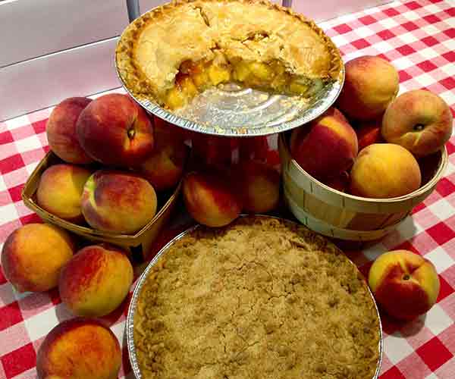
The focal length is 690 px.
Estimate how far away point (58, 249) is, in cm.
72.1
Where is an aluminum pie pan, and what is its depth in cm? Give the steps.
Pixel: (245, 110)
Endpoints: (138, 103), (336, 98)
Apparent size = √((336 − 138)² + (103 − 98)²) = 198 px
Actual size ≈ 22.2 cm
Distance = focal length × actual size ÷ apparent size = 690 × 22.2 ÷ 198 = 77.4 cm
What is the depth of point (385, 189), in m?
0.707
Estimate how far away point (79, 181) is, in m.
0.732
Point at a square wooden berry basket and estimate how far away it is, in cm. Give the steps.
Pixel: (98, 236)
Endpoints: (23, 192), (161, 230)
Apparent size = √((161 − 23)² + (230 − 192)²) = 143 px
Actual size ≈ 15.2 cm
Distance = focal length × actual size ÷ apparent size = 690 × 15.2 ÷ 143 = 73.3 cm
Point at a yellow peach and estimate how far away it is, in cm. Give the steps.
Pixel: (404, 283)
Endpoints: (375, 260), (431, 306)
Apparent size = √((431 − 375)² + (306 − 260)²) = 72 px
Actual size ≈ 7.5 cm
Distance = focal length × actual size ÷ apparent size = 690 × 7.5 ÷ 72 = 71.9 cm
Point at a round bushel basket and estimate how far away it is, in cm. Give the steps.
Pixel: (351, 208)
Endpoints: (286, 200), (422, 200)
Apparent size = 422 − 286 = 136 px
Actual size ≈ 14.4 cm
Distance = focal length × actual size ÷ apparent size = 690 × 14.4 ÷ 136 = 73.1 cm
